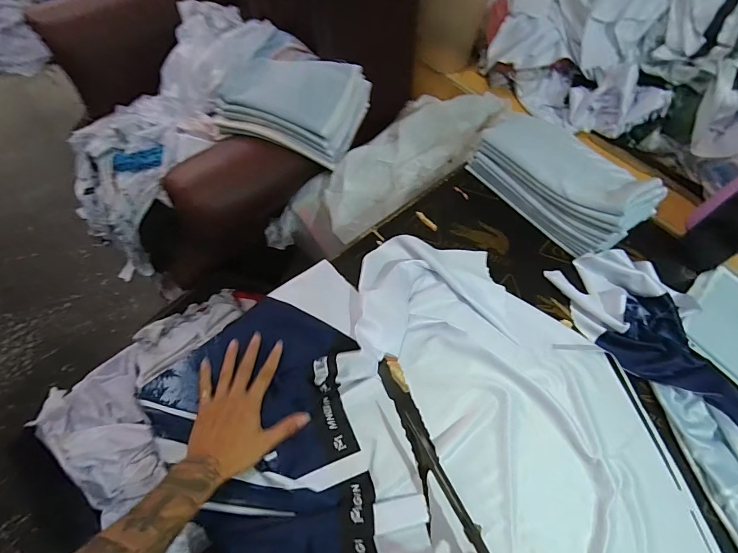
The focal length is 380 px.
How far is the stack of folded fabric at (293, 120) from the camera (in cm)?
84.1
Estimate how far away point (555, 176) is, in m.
0.64
